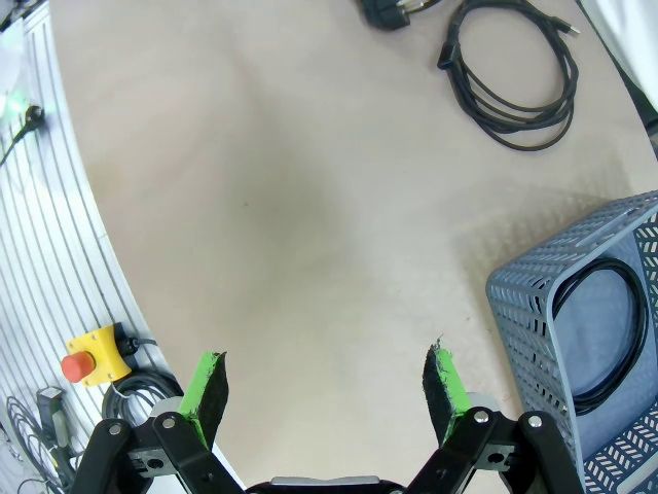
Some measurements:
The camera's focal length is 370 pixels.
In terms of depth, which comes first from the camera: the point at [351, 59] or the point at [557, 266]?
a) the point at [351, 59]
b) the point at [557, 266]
b
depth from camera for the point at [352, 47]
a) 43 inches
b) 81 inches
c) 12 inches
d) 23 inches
c
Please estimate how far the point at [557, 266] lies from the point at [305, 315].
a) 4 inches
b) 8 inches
b
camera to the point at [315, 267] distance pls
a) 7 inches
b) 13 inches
b
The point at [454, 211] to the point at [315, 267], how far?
5 inches
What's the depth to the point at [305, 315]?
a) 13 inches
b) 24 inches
a
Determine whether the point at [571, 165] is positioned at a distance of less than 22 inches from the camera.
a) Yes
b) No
a
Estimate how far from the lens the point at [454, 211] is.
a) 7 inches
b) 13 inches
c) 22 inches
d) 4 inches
b
